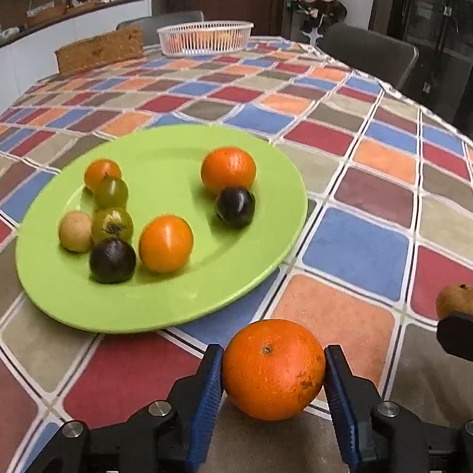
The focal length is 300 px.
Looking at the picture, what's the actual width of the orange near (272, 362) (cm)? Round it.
Around 4 centimeters across.

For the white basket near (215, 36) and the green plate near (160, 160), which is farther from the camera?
The white basket is the farther one.

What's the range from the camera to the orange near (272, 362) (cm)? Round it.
Close to 10 centimeters.

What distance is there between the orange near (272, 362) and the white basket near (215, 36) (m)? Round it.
~0.80 meters

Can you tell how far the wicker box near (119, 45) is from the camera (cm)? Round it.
55 centimeters from the camera.

